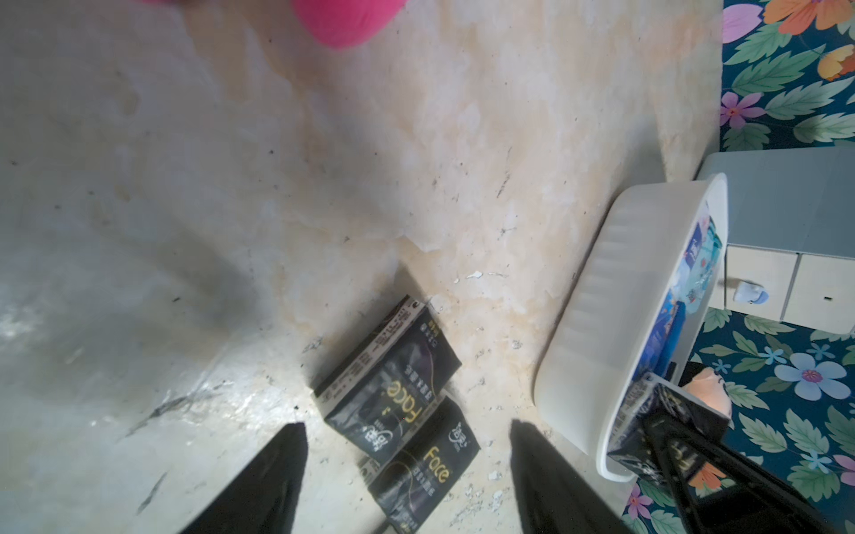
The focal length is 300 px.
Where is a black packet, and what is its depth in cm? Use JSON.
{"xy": [375, 395], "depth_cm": 12.8}
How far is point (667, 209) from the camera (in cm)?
22.9
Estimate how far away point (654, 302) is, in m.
0.208
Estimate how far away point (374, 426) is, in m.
0.131
